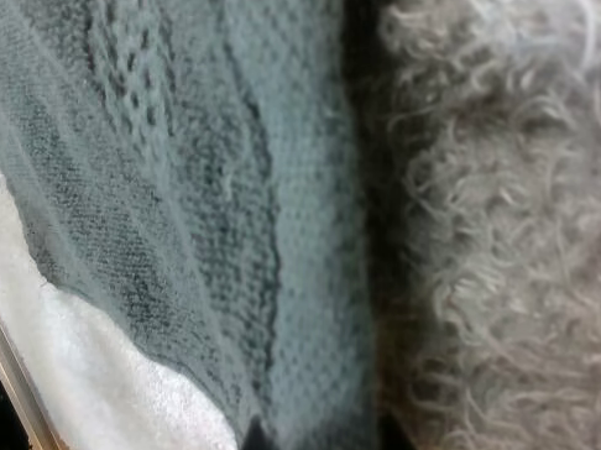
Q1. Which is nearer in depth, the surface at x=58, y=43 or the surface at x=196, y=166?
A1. The surface at x=196, y=166 is nearer the lens.

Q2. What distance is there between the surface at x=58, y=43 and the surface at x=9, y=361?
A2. Just about 48.4 cm.

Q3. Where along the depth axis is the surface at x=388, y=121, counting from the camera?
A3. 9.6 cm or so.

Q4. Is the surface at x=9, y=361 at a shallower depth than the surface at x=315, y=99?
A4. nope

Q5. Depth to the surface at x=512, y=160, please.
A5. It's roughly 8.5 cm from the lens.

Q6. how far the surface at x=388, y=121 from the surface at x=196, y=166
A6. roughly 4.3 cm

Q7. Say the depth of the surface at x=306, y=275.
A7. About 10.2 cm.

